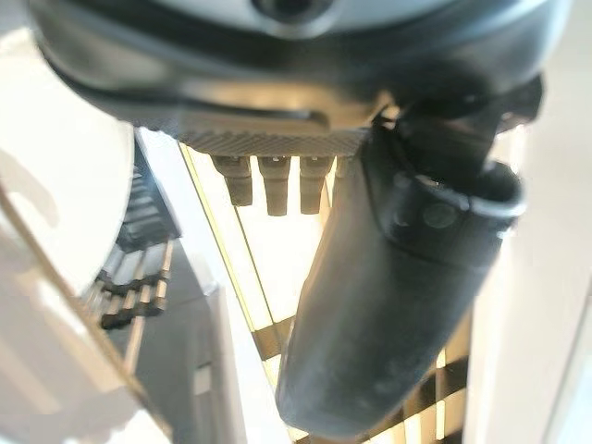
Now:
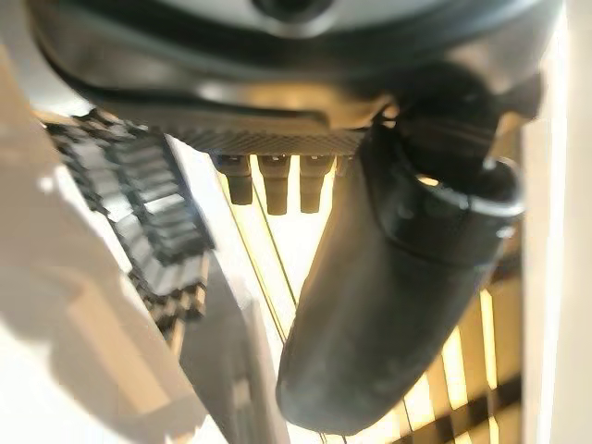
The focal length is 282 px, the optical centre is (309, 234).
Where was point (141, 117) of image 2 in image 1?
on the gripper
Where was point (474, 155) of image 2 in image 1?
on the gripper
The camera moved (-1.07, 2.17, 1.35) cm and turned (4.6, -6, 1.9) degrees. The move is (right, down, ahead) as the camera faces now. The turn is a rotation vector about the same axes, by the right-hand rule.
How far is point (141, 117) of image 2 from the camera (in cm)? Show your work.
Match in image 1: it moves with the camera, so can't triangulate
Depth by eye ≈ 6.0 cm
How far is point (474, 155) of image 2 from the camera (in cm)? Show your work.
Match in image 1: it moves with the camera, so can't triangulate
Depth by eye ≈ 5.2 cm
